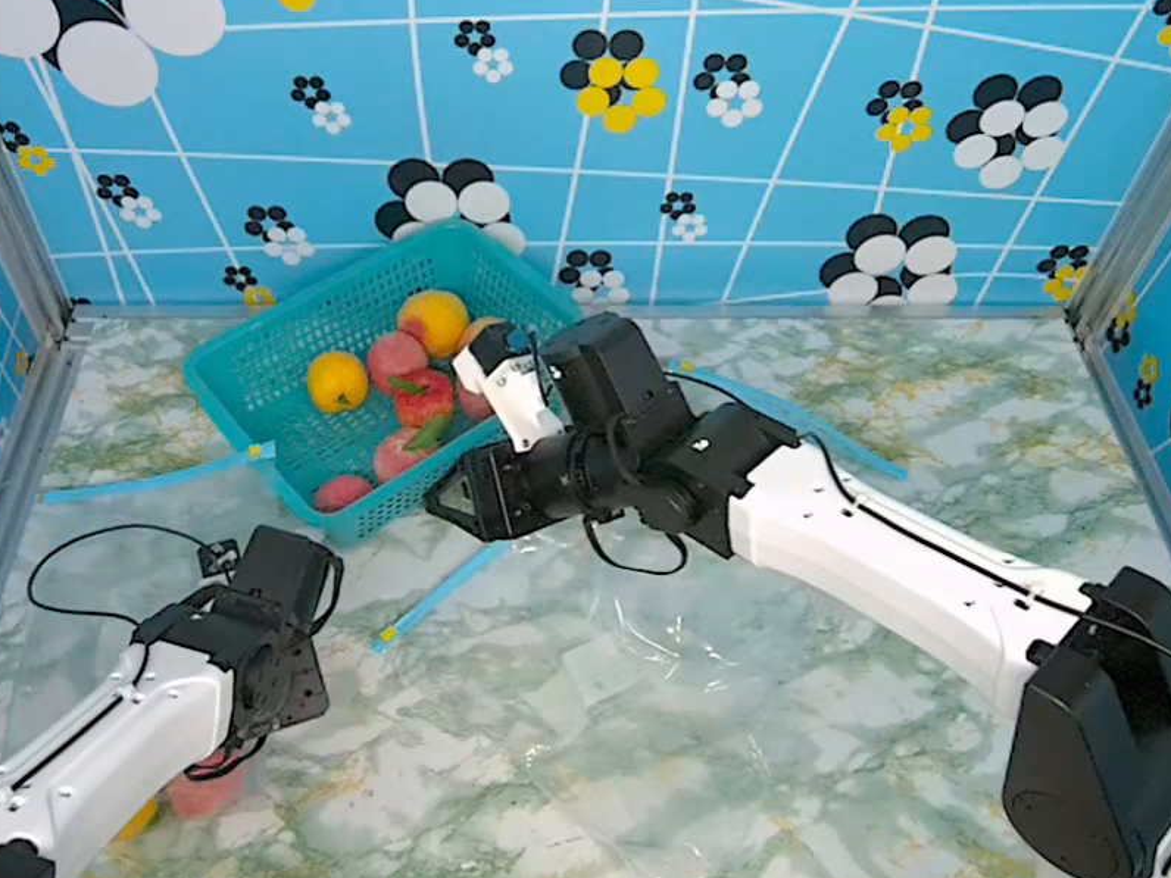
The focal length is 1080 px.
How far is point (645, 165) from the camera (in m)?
1.135
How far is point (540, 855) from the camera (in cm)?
85.9
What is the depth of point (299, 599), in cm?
73.3
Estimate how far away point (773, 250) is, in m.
1.216
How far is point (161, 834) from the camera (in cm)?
86.4
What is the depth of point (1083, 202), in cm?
113.9
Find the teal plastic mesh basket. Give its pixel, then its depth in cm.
(259, 374), 110.4 cm
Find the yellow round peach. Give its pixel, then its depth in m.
(339, 380), 1.102 m
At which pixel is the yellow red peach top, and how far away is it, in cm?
(433, 318), 114.2 cm
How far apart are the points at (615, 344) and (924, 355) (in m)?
0.669
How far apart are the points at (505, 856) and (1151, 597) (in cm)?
53.5
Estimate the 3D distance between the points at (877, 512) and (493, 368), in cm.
29.0
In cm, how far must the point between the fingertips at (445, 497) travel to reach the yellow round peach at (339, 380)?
31.3
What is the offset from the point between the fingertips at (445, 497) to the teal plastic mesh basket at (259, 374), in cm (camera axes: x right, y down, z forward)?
-20.4, -10.4, 27.3
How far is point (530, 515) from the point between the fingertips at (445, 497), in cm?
10.3
